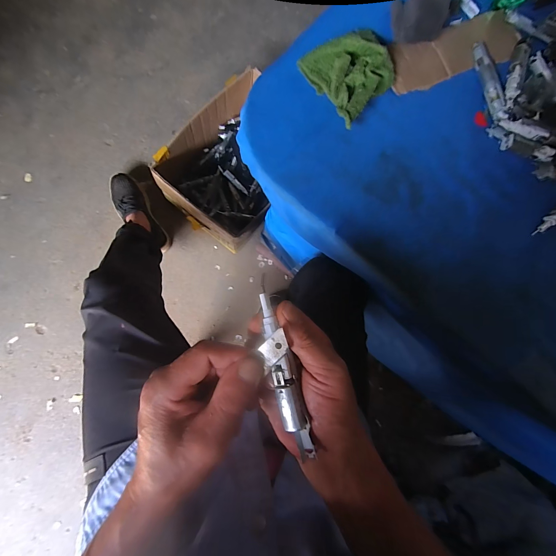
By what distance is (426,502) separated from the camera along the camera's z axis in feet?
2.569

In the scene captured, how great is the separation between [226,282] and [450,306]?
0.687m

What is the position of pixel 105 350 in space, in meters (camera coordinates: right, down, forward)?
(-0.255, 0.107, 0.421)

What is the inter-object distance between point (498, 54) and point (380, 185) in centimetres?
27.7

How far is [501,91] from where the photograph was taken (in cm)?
37.0

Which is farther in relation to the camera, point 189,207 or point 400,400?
point 400,400

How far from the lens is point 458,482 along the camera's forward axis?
815 millimetres

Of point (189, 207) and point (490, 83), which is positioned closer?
point (490, 83)

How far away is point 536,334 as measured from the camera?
35.1 cm

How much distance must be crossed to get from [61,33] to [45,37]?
1.90 inches

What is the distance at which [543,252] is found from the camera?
1.210 ft

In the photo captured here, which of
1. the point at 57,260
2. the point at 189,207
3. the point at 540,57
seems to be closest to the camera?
the point at 540,57

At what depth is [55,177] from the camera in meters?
0.878

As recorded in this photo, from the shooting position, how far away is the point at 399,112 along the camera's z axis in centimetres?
36.1

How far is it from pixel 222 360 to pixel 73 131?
1.056 m

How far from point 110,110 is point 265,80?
86.0cm

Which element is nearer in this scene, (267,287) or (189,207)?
(189,207)

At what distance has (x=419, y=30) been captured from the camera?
35.1cm

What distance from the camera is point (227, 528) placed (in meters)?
0.264

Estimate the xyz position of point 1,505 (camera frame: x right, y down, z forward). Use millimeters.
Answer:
(-734, 604, 756)

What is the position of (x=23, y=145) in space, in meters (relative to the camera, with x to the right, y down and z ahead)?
(-0.773, -0.404, 0.866)

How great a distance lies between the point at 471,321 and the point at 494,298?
0.040m

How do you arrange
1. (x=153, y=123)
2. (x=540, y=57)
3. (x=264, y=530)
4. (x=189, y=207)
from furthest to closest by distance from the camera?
(x=153, y=123)
(x=189, y=207)
(x=540, y=57)
(x=264, y=530)
